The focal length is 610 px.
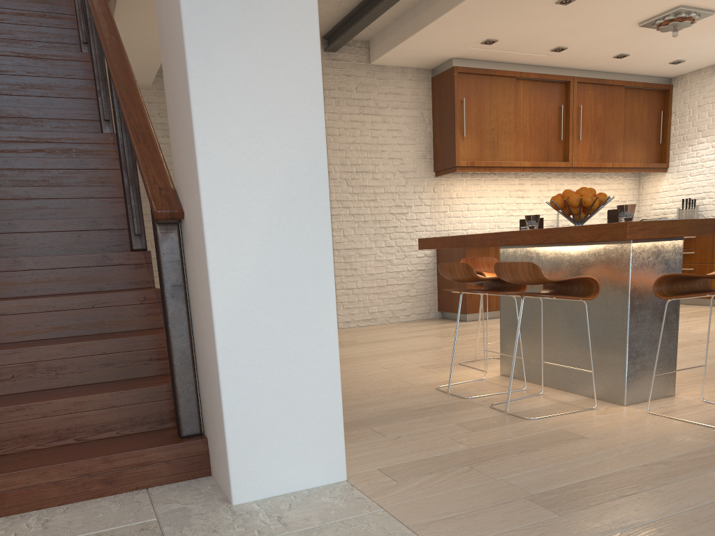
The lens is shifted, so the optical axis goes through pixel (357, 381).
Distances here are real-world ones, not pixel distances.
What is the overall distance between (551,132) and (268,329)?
637 centimetres

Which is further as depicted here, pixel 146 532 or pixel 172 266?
pixel 172 266

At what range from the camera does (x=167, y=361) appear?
2810 mm

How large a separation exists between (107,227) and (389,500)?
2.25m

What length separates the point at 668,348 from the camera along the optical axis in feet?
10.5

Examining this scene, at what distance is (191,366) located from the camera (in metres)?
2.42

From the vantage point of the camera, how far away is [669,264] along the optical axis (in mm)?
3112

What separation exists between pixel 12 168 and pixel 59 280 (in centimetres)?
99

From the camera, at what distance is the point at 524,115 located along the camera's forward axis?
7.02 m

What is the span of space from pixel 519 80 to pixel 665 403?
5168mm

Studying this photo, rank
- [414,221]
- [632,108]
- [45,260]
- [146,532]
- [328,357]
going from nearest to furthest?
[146,532], [328,357], [45,260], [414,221], [632,108]

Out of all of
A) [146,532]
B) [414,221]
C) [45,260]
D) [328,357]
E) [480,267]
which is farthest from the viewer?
[414,221]

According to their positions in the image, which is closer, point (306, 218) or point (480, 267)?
point (306, 218)

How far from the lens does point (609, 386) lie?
10.6 ft

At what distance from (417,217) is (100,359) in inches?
201

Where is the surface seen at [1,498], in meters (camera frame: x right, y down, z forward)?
(-1.26, 0.42, 2.16)

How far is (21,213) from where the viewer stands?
332cm

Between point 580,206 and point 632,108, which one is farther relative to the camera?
point 632,108

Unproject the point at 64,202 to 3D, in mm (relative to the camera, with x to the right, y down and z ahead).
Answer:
(-1636, -1002, 3400)

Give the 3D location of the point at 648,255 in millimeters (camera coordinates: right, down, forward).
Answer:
(1451, -631, 3037)

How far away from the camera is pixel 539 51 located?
6.44 meters

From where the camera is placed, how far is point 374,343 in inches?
227

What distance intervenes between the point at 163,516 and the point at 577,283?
2252 millimetres
